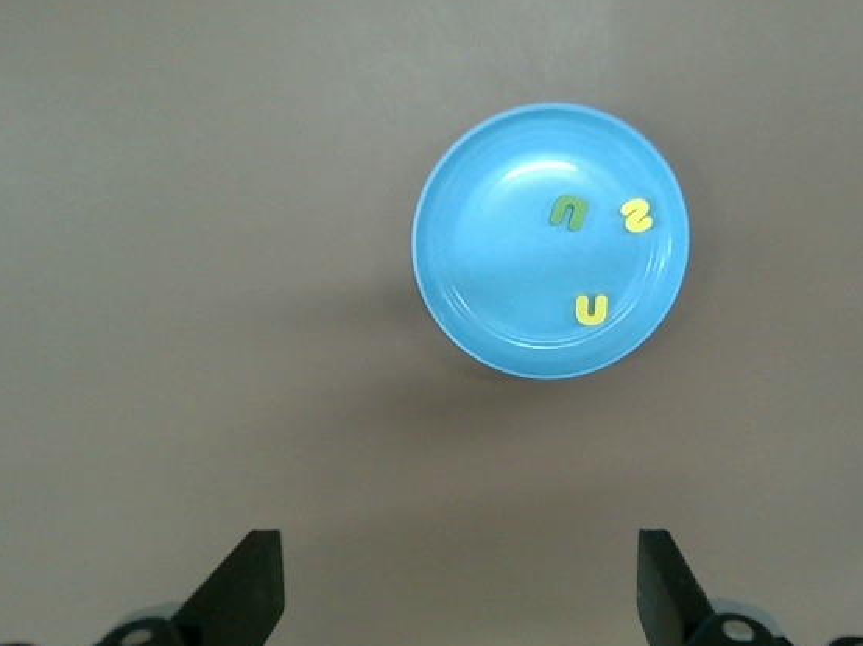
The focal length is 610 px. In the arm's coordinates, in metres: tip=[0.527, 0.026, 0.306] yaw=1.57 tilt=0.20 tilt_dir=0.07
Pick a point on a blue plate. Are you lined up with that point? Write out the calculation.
Blue plate: at (482, 285)
Where the gripper would land: (480, 286)
Gap right in the picture ≈ 0.001 m
Gap up in the picture ≈ 0.000 m
Picture right, in the arm's axes = (cos(yaw), sin(yaw)) = (cos(1.57), sin(1.57)) = (0.001, 1.000)
Picture up, in the arm's axes = (-sin(yaw), cos(yaw)) = (-1.000, 0.001)
Move = gap right * picture right + gap up * picture up = 0.001 * (0.001, 1.000) + 0.000 * (-1.000, 0.001) = (0.000, 0.001) m
New position = tip + move = (0.527, 0.026) + (0.000, 0.001) = (0.527, 0.027) m
Distance to move = sqrt(0.000^2 + 0.001^2) = 0.001 m
Lined up (within 0.02 m)? 0.001 < 0.02, so yes
